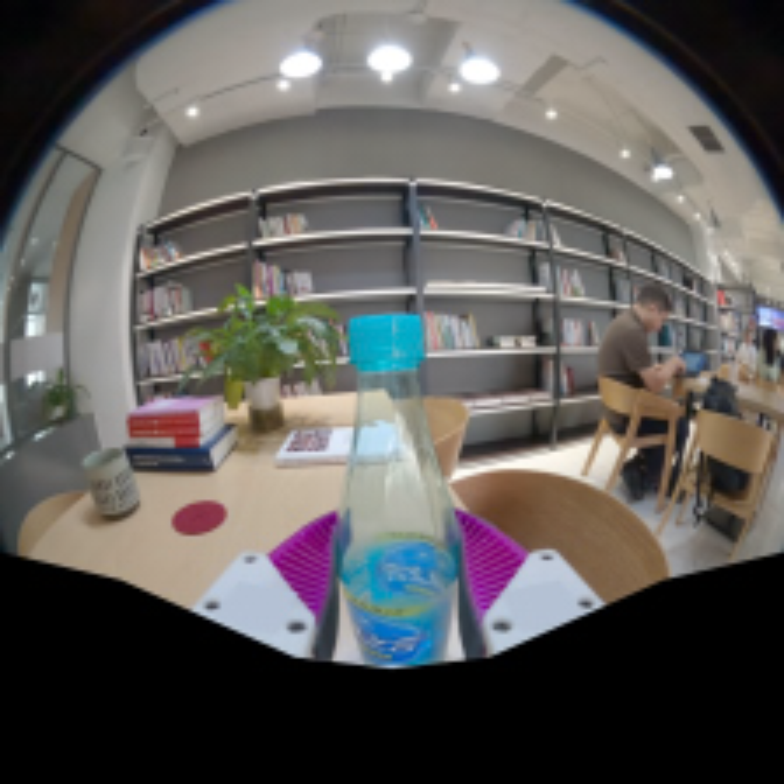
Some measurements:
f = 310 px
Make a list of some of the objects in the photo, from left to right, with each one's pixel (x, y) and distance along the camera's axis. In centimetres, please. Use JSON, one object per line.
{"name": "dark blue book", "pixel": [183, 460], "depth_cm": 47.1}
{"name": "red book", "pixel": [197, 411], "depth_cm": 48.8}
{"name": "red book", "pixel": [197, 439], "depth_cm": 48.4}
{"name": "red round coaster", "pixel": [204, 516], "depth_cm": 34.1}
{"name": "green potted plant", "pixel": [253, 348], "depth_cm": 61.0}
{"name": "white book", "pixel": [330, 446], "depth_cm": 57.5}
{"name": "wooden chair", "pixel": [446, 418], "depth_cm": 102.4}
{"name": "bookshelf", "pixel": [519, 264], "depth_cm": 224.4}
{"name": "wooden chair", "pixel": [593, 530], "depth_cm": 34.0}
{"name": "wooden chair", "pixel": [628, 400], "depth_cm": 115.1}

